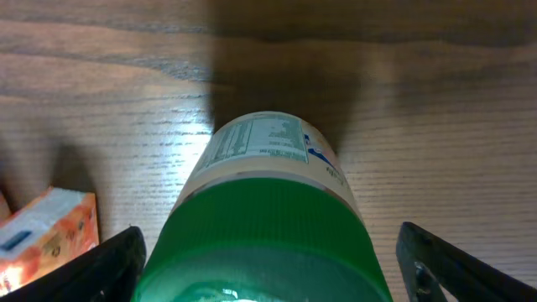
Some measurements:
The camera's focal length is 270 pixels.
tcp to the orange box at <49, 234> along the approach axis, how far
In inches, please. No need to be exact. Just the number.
1
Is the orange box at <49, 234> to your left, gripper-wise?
Yes
